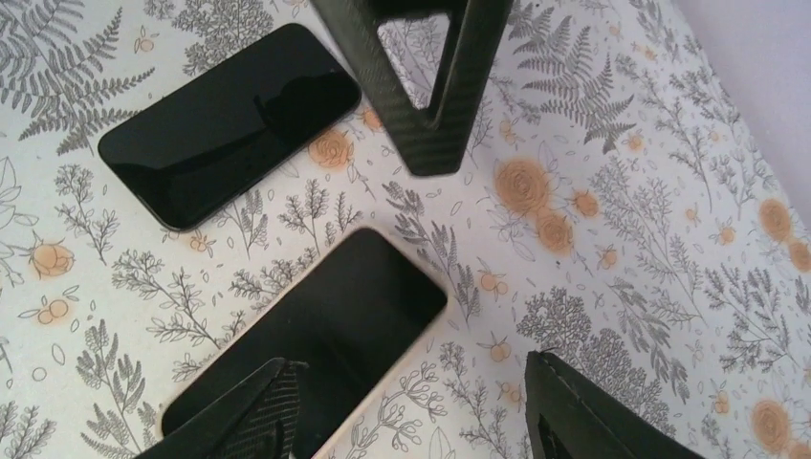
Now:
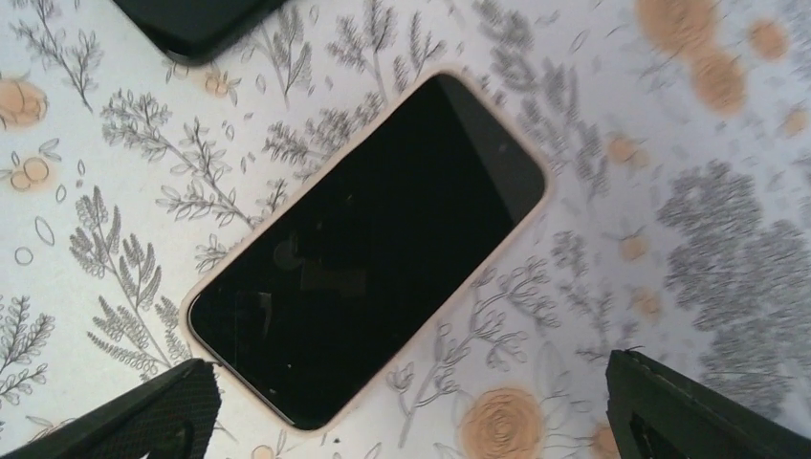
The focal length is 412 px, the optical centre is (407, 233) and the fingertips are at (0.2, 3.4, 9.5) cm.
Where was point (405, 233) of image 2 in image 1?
[329, 348]
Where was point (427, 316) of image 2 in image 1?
[352, 407]
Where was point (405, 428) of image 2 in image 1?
out of view
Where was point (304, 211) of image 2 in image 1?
[256, 333]
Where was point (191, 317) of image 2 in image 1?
[166, 417]
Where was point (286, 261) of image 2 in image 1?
[242, 371]
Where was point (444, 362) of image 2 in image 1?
[358, 446]
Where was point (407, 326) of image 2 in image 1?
[335, 416]
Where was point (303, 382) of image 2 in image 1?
out of view
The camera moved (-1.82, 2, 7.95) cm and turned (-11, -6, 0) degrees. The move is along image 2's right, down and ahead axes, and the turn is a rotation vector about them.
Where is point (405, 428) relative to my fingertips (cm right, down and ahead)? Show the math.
In image 1: out of view, so can't triangulate
Depth by eye ≈ 17.5 cm
Right of the camera = (x - centre x) * depth / focal length = (405 - 407) * 17.5 / 412 = -0.1 cm
Down from the camera = (y - centre y) * depth / focal length = (428 - 233) * 17.5 / 412 = 8.3 cm
From the fingertips = (right, down, depth) - fingertips = (-0.1, 8.3, 17.5) - (0.2, 3.4, 9.5) = (-0.3, 4.9, 8.0) cm
If I closed now, would that point be between the fingertips? no
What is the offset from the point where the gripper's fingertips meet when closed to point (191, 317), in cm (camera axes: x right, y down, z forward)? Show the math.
In image 1: (166, 417)
Lens distortion: small
Corrected for the turn = (166, 417) rotated by (11, 6, 0) degrees = (233, 322)
Shift in x = 233 - 191 = 42 px
Pixels from centre = 233 - 407 = -174 px
Depth = (focal length * move right - pixels from centre * move ahead) / shift = (412 * (-1.82) - (-174) * 7.95) / 42 = (-749.84 - (-1383.3)) / 42 = 633.46 / 42 = 15.1 cm
Right of the camera = (x - centre x) * depth / focal length = (191 - 407) * 15.1 / 412 = -7.9 cm
Down from the camera = (y - centre y) * depth / focal length = (317 - 233) * 15.1 / 412 = 3.1 cm
From the fingertips = (right, down, depth) - fingertips = (-7.9, 3.1, 15.1) - (0.2, 3.4, 9.5) = (-8.1, -0.3, 5.6) cm
If I closed now, would that point be between the fingertips? no
